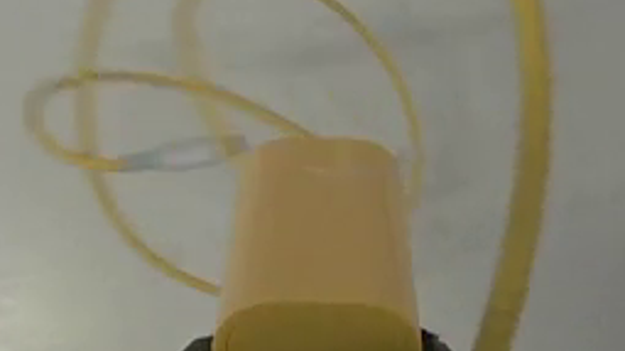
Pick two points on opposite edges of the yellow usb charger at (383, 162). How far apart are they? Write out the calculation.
Actual span ≈ 14.9 cm
Edge pixels: (175, 277), (550, 72)
Span in the image = √((550 - 175)² + (277 - 72)²) = 427 px
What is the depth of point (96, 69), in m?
0.330
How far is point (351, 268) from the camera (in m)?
0.131
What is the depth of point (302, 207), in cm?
14.2
